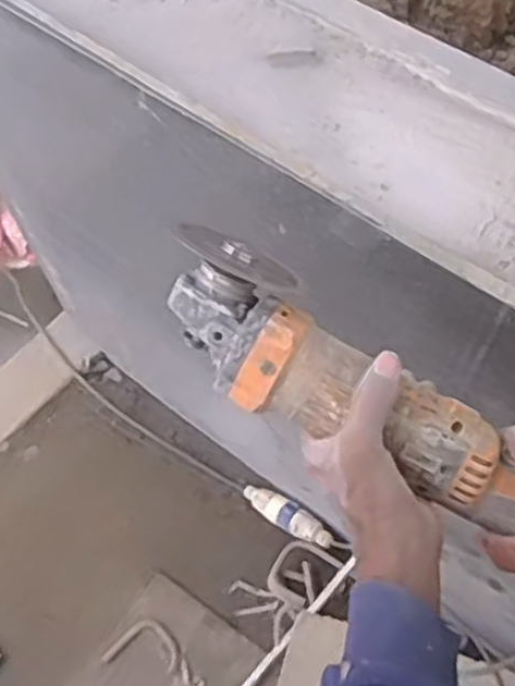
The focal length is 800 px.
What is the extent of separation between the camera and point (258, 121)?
2.463ft

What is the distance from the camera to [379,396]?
1.635 feet

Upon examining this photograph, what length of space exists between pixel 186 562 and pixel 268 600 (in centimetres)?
16.1

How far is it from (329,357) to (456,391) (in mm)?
303

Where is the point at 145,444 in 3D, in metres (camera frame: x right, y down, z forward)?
(-0.212, 0.195, 1.619)

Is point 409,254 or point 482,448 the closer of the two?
point 482,448

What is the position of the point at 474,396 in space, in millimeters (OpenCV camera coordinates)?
(214, 52, 771)

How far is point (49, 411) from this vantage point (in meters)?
1.653

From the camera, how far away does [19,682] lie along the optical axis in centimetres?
141.3

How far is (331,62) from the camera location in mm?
785

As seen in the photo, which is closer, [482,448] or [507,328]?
[482,448]

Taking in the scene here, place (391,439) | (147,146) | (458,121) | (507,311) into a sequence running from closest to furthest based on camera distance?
(391,439), (507,311), (458,121), (147,146)

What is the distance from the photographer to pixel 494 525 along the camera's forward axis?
529 millimetres

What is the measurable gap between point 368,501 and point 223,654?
1008mm

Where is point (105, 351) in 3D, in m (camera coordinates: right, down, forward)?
(-0.305, 0.012, 1.693)

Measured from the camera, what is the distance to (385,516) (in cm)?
47.7

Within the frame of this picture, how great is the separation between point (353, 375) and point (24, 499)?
1188mm

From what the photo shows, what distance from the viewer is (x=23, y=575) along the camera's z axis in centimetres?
151.1

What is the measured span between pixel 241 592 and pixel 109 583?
230 millimetres

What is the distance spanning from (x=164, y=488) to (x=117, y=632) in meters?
0.262

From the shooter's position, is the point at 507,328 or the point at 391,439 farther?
the point at 507,328

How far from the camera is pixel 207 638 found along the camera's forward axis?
1.403m

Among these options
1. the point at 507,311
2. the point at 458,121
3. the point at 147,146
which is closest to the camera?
the point at 507,311
